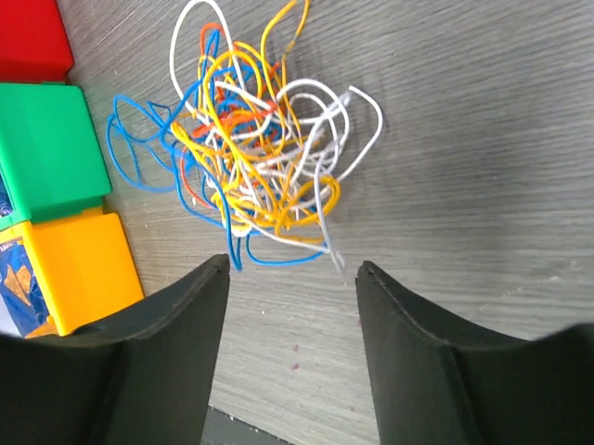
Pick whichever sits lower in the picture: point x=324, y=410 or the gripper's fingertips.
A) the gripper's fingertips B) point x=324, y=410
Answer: B
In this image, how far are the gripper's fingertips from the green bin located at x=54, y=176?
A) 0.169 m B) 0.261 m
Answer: B
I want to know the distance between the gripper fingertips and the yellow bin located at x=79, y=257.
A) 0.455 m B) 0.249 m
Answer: B
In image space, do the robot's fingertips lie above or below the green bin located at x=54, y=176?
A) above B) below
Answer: B
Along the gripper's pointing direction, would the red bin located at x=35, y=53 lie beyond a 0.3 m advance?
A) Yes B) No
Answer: B
